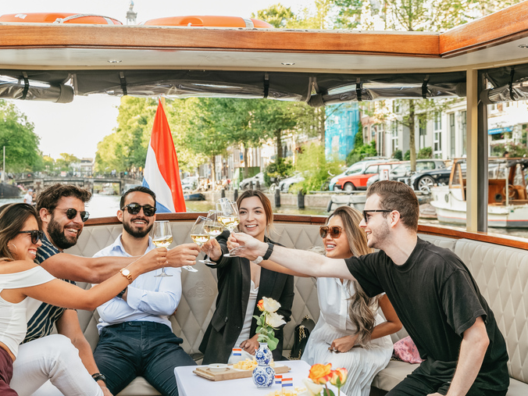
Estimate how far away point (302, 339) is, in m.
3.46
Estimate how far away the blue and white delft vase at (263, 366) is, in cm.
227.0
